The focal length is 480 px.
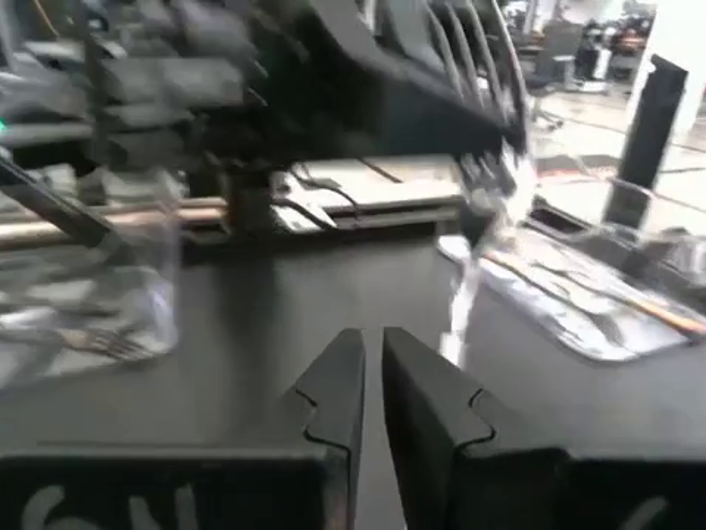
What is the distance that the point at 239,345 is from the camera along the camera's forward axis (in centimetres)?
35.9

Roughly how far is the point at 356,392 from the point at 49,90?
868 millimetres

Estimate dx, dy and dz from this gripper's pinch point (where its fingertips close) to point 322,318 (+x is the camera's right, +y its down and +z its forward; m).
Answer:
(-0.029, 0.025, 0.286)

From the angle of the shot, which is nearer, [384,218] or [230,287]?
[230,287]

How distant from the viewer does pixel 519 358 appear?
14.51 inches

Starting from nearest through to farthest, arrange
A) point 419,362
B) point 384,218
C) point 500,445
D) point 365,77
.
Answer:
1. point 500,445
2. point 419,362
3. point 365,77
4. point 384,218

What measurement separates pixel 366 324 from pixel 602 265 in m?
0.261

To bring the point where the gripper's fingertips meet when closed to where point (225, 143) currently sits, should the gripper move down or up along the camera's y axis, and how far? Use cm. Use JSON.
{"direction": "up", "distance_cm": 6.5}

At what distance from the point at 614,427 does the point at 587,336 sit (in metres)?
0.096

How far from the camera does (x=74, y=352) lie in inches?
12.78

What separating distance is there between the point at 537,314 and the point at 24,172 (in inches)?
17.82

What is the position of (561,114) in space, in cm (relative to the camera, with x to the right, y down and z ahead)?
(185.0, -134.5, 437.2)

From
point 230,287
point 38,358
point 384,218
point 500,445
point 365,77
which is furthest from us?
point 384,218

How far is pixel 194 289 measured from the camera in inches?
16.74

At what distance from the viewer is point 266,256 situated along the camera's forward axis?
19.53 inches

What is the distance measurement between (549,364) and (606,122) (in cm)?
445.3

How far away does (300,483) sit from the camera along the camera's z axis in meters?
0.035

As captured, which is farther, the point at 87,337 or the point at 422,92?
the point at 87,337

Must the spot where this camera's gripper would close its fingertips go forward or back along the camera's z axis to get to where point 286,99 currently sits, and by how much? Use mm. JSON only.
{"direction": "forward", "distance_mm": 59}

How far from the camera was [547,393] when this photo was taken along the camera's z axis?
334 millimetres

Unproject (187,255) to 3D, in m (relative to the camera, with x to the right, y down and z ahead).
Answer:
(-0.167, -0.010, 0.473)

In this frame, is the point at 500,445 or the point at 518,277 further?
the point at 518,277

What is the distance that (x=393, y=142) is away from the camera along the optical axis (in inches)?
6.43

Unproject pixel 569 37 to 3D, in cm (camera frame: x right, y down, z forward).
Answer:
(189.9, -199.7, 430.2)

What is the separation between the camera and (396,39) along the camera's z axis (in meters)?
0.173

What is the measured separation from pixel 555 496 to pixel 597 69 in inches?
203.68

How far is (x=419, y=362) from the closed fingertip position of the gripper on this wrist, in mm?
25
